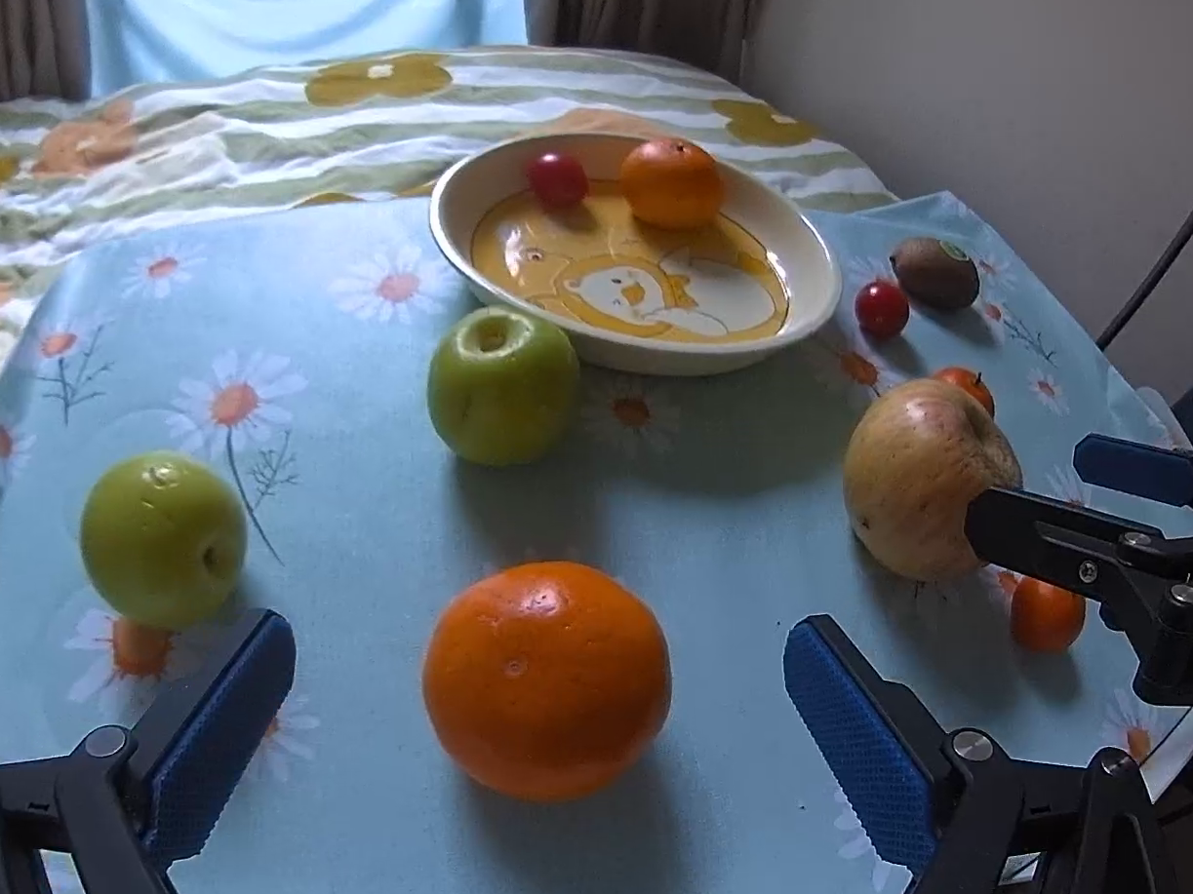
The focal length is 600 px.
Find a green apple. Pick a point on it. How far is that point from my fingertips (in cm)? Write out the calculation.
Where the fingertips would meet: at (541, 602), depth ≈ 13.1 cm
Green apple: at (505, 370), depth ≈ 18.1 cm
Ahead = object depth − fingertip depth = 18.1 − 13.1 = 5.0 cm
Right of the fingertips ≈ -1.1 cm
Down from the fingertips ≈ -5.8 cm
Straight-line distance = √(ahead² + right² + down²) = √(5.0² + (-1.1)² + (-5.8)²) = 7.7 cm
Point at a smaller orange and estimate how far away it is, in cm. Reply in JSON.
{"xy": [1047, 613], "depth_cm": 16.2}
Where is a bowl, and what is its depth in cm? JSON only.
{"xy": [646, 300], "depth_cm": 27.2}
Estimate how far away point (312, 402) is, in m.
0.228
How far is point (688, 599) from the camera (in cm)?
18.8
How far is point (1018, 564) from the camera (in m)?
0.106
